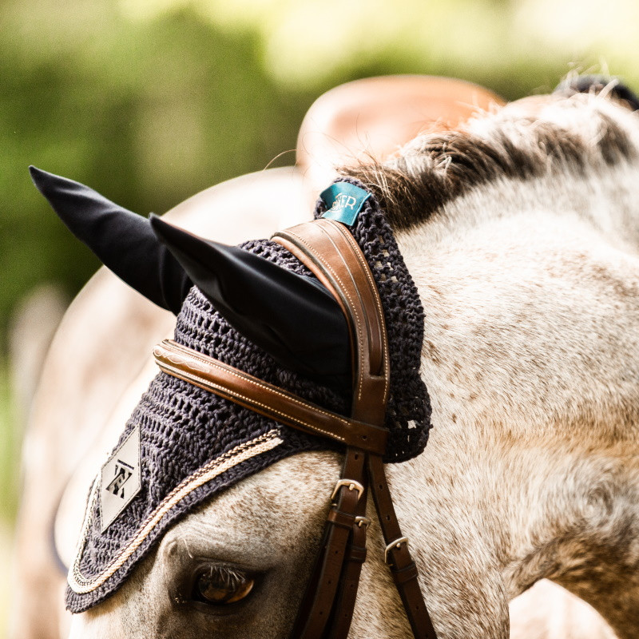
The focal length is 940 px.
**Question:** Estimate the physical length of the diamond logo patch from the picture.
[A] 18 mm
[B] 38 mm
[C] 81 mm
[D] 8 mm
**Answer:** C

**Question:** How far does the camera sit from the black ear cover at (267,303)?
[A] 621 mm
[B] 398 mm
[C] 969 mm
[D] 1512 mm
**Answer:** A

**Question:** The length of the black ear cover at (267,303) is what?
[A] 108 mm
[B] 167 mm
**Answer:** B

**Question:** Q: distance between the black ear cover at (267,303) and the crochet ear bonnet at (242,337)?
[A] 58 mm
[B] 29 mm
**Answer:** A

